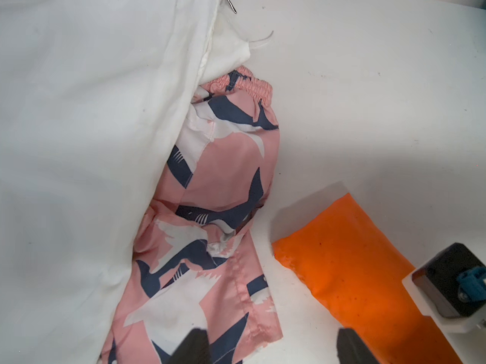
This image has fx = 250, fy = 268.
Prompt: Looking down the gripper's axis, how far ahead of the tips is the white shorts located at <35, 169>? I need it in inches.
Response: 5.0

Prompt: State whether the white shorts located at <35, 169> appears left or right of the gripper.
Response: left

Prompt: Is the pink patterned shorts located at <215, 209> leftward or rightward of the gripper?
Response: left

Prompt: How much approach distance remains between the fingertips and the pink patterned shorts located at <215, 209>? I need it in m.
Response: 0.146

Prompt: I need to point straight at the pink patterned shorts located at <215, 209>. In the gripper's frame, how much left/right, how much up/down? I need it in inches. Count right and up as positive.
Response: -2.2, -1.2

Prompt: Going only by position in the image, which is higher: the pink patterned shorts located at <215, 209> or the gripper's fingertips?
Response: the pink patterned shorts located at <215, 209>

